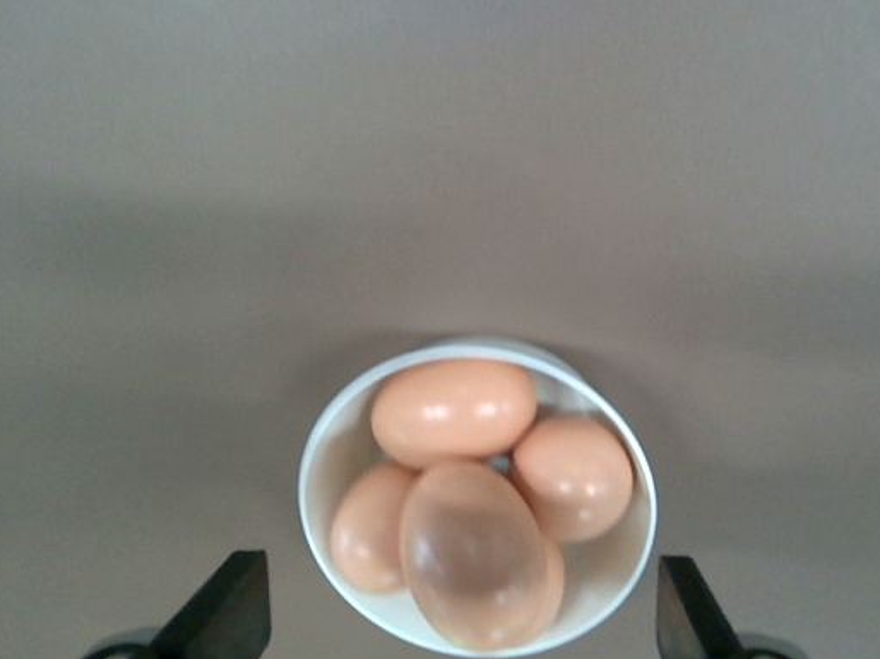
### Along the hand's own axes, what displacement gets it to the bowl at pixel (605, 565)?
1.7 inches to the right / 1.3 inches down / 2.7 inches forward

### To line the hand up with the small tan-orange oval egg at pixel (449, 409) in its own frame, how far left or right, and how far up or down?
0.4 inches to the left / 1.0 inches up

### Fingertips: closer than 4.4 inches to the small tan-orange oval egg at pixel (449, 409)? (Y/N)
Y

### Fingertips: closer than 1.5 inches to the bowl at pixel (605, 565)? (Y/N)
N

